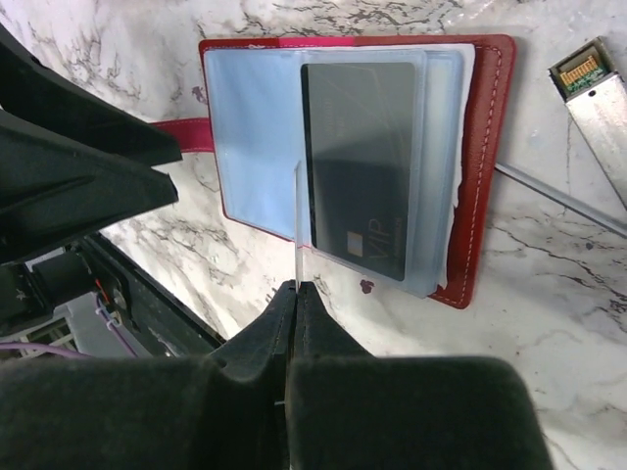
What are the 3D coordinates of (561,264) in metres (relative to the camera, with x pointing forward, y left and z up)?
(0.132, -0.085, -0.009)

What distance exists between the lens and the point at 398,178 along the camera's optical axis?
145mm

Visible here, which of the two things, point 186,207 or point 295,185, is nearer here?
point 295,185

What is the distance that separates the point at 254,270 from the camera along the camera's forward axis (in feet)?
0.869

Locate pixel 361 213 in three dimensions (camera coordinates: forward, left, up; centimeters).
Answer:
(16.4, -1.9, 1.0)

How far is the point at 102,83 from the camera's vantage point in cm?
30.9

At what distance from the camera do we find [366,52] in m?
0.137

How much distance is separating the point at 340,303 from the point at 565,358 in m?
0.110

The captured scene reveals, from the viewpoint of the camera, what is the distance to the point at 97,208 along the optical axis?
0.175m

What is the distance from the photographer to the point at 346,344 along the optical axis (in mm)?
85

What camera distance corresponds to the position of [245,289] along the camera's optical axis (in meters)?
0.283

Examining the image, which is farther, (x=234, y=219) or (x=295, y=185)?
(x=234, y=219)

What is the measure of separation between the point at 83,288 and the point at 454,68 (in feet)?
1.766

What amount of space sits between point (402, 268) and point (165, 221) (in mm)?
239

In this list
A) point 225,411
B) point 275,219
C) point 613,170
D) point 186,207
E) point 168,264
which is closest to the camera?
point 225,411

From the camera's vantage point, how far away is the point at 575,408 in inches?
5.85
